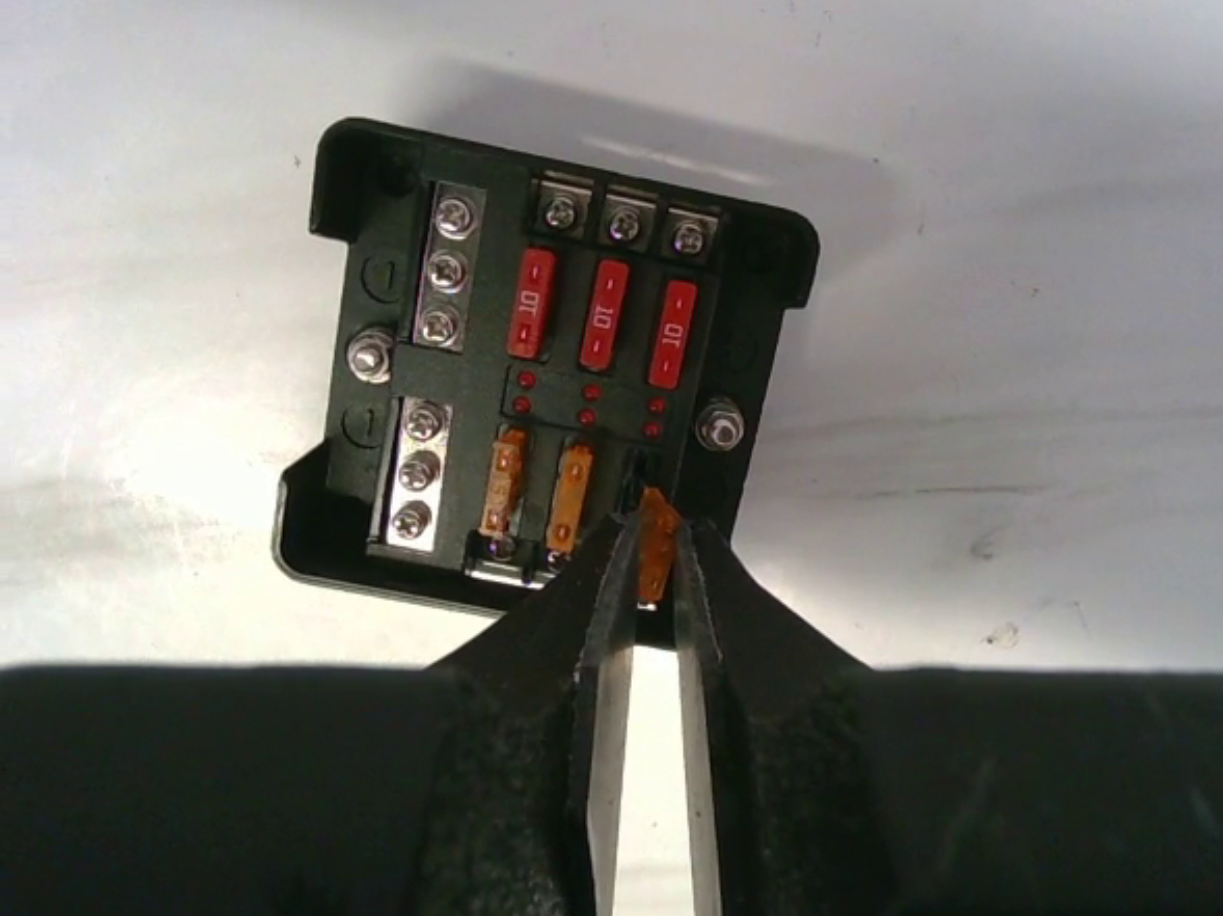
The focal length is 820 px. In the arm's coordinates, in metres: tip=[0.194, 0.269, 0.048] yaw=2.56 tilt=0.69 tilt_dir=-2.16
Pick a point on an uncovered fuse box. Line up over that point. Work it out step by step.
Uncovered fuse box: pixel (561, 327)
Where the gripper would land: (640, 531)
Error right in the image ≈ -0.014 m
Error up in the image ≈ 0.038 m
Image right, in the arm's axes = (cos(yaw), sin(yaw)) = (cos(2.56), sin(2.56)) = (-0.836, 0.549)
Image up, in the arm's axes = (-sin(yaw), cos(yaw)) = (-0.549, -0.836)
Move = error right * image right + error up * image up = -0.014 * (-0.836, 0.549) + 0.038 * (-0.549, -0.836) = (-0.009, -0.039) m
Goal = tip + move = (0.194, 0.269) + (-0.009, -0.039) = (0.185, 0.230) m
Distance to move = sqrt((-0.009)^2 + (-0.039)^2) = 0.040 m
Lined up before the move (within 0.02 m)? 0.040 >= 0.02, so no
